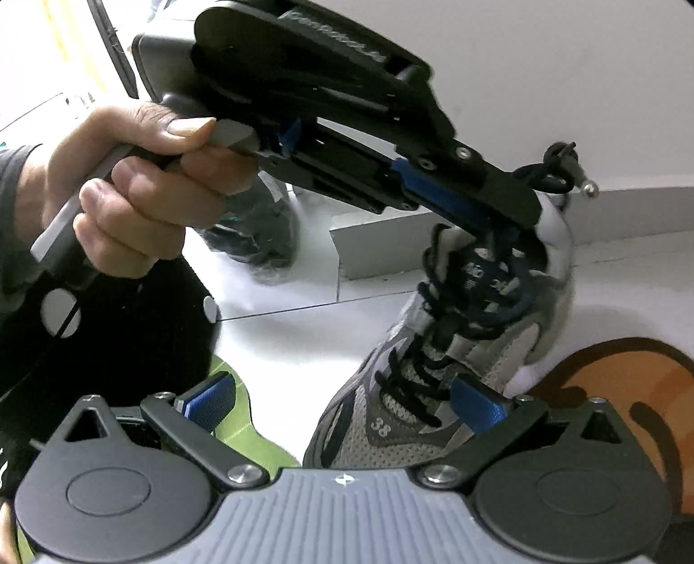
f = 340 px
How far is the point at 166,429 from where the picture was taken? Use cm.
Around 6.8 cm.

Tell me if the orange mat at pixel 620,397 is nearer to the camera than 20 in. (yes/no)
Yes.

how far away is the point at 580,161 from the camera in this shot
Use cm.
Around 27.3 cm.

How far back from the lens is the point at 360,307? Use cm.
Around 35.9 cm.

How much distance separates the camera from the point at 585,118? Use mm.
Around 240 mm.

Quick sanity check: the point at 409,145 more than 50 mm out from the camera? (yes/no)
Yes.

